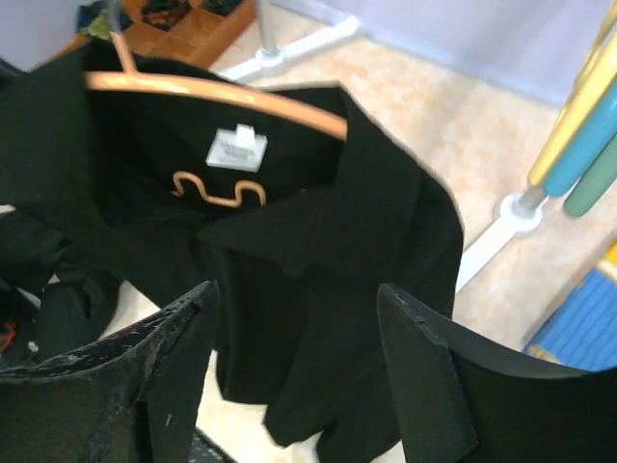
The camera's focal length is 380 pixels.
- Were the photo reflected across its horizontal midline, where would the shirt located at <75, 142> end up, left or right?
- Left.
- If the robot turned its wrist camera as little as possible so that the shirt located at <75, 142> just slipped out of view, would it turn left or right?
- Right.
